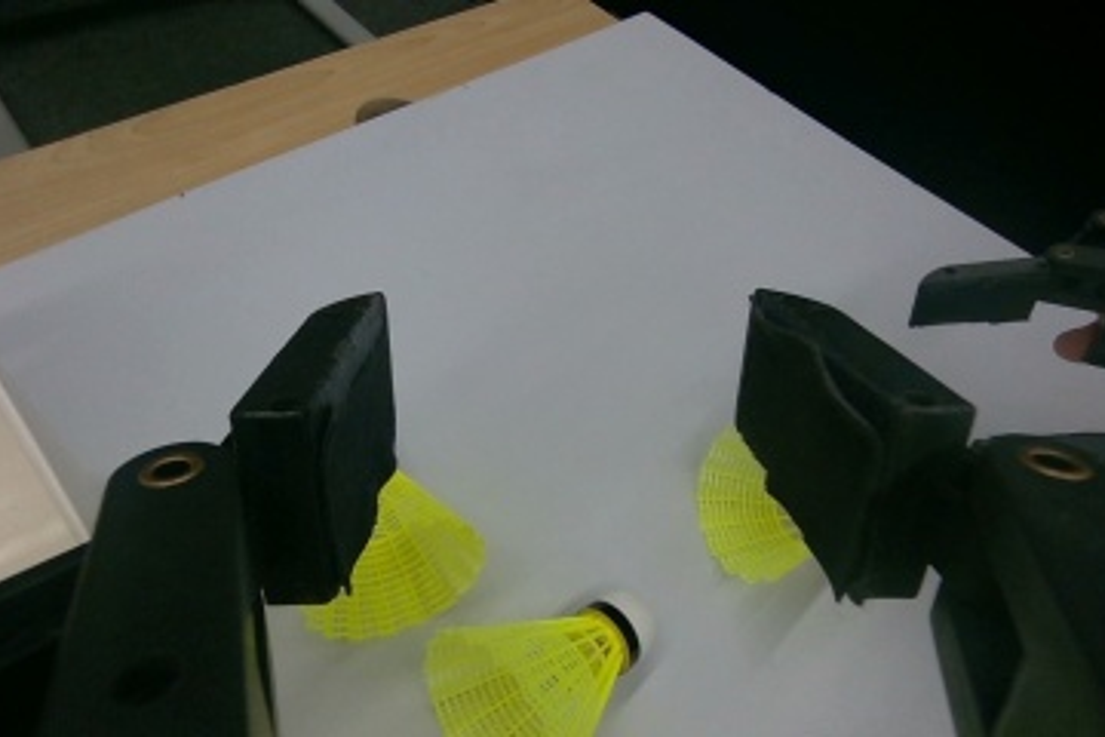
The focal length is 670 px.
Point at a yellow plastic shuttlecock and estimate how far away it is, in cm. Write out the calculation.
Location: (750, 529)
Opposite edges: (707, 458), (776, 578)
Apparent size = √((776 - 707)² + (578 - 458)²) = 138 px
Real size ≈ 5.6 cm
Distance = focal length · real size / apparent size = 670 · 5.6 / 138 = 27.2 cm
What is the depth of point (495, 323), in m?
0.34
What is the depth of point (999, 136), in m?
0.53
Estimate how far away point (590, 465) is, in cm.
30.4
